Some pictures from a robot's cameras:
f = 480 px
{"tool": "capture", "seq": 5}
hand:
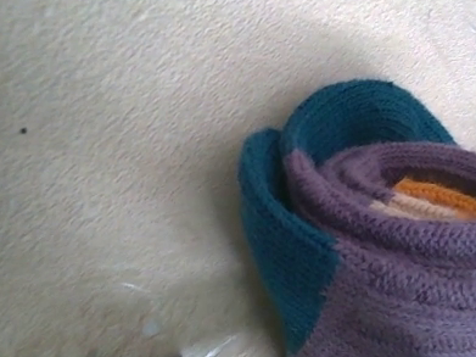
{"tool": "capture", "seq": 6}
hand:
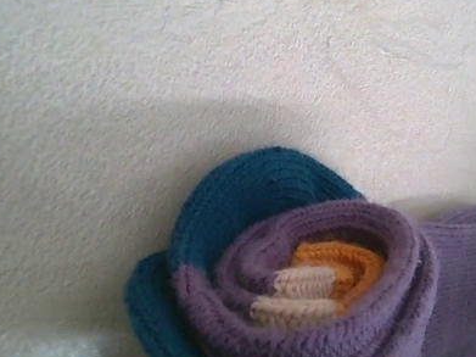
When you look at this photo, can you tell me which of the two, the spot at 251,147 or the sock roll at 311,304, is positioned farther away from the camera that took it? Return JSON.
{"estimate": "spot at 251,147"}
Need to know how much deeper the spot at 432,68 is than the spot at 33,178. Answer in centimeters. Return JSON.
{"estimate_cm": 6.5}
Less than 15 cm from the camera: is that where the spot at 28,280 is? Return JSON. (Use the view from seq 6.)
{"estimate": true}
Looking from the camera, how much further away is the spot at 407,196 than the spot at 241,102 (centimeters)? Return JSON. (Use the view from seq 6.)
{"estimate_cm": 4.1}
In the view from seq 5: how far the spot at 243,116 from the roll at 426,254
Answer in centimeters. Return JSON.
{"estimate_cm": 4.4}
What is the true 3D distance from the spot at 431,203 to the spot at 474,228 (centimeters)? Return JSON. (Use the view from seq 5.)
{"estimate_cm": 1.4}
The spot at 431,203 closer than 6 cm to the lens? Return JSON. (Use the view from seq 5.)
{"estimate": false}
